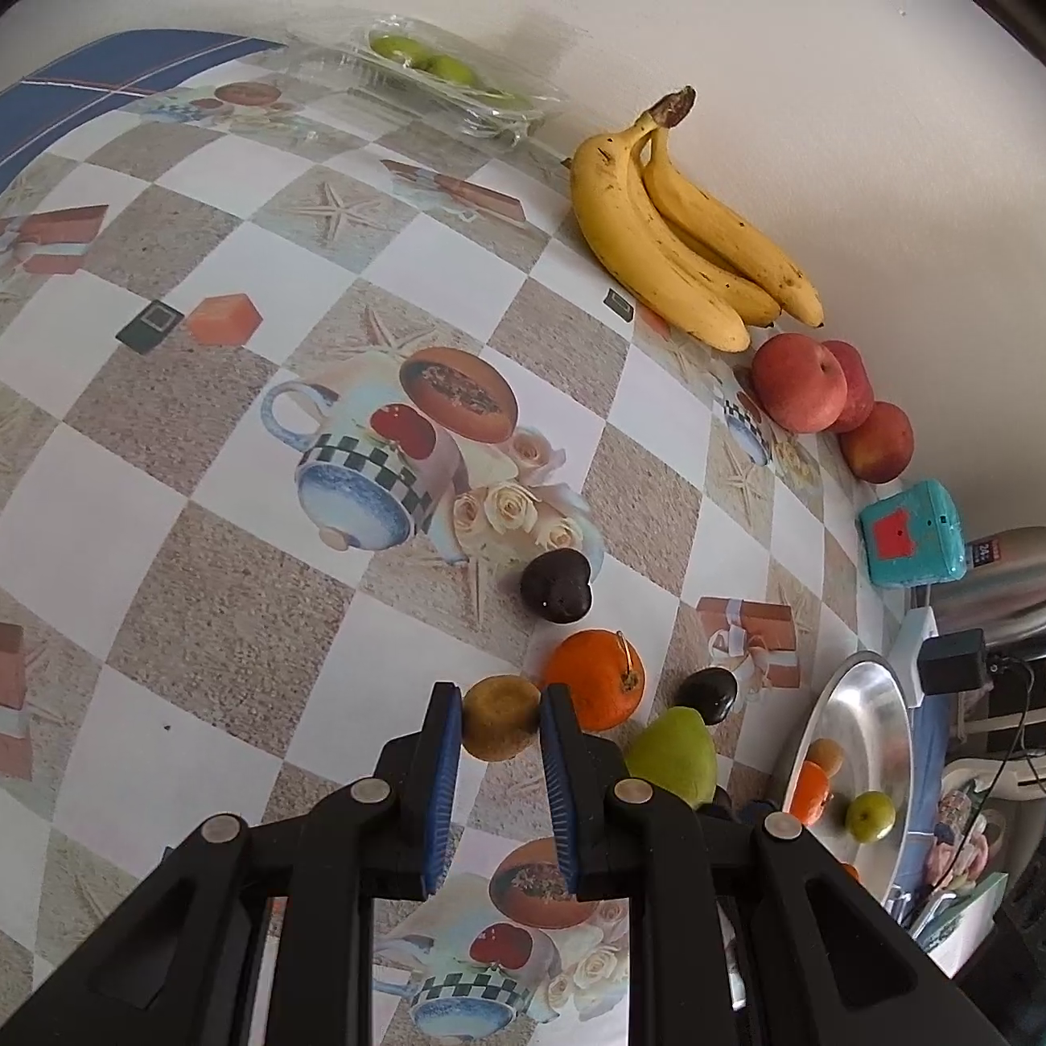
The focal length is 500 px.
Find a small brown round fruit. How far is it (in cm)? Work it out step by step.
Position in the image: (501, 706)
Edges: (499, 761), (501, 675)
Size in the image = sqrt((501 - 499)^2 + (761 - 675)^2) = 86 px
Real size: about 2.3 cm
Depth = focal length * real size / size in the image = 500 * 2.3 / 86 = 13.4 cm
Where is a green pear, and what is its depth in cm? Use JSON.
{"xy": [671, 753], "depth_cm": 16.8}
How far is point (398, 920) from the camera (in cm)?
13.6
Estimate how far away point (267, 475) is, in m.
0.155
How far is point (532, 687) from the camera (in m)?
0.129
